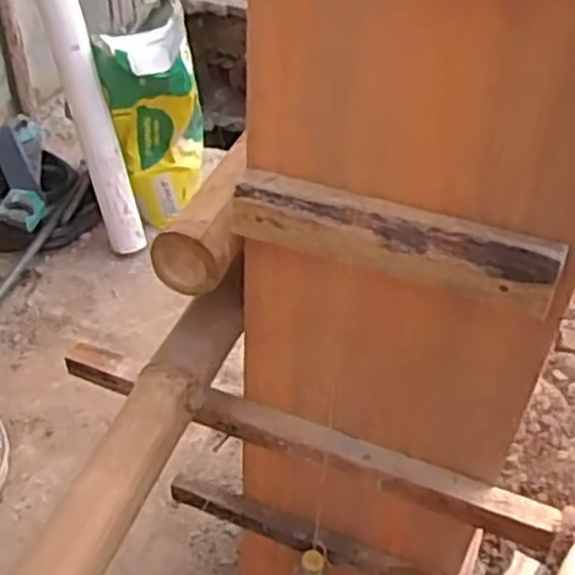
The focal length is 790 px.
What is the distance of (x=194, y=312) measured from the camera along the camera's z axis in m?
0.82

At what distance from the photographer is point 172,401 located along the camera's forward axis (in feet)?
2.50

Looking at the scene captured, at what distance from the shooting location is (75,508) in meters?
0.68

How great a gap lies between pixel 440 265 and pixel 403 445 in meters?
0.29

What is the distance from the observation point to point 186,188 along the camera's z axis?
6.630 ft

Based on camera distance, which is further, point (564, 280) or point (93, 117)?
point (93, 117)

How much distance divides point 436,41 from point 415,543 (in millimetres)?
694

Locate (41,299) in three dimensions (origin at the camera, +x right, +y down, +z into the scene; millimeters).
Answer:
(-599, 28, 1883)

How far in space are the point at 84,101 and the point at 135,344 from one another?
0.59 meters

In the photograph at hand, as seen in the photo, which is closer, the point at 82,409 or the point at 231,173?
the point at 231,173

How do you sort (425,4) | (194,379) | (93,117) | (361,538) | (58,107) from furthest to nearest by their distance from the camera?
(58,107) → (93,117) → (361,538) → (194,379) → (425,4)

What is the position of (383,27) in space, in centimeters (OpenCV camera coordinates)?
(7.2, -19.5, 61.1)

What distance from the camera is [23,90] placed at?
7.795ft

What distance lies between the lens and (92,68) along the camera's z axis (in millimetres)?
1812

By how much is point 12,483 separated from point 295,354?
0.90 m

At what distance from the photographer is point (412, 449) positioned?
0.90m

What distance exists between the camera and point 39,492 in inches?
59.27

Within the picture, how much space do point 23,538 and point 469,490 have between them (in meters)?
0.93

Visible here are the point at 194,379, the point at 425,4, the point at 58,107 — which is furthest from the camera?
the point at 58,107

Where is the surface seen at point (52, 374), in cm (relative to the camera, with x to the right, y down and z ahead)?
(-52.0, 19.2, 171.1)

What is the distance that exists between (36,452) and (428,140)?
1.20m

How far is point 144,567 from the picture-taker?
1.40 m

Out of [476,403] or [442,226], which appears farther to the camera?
[476,403]
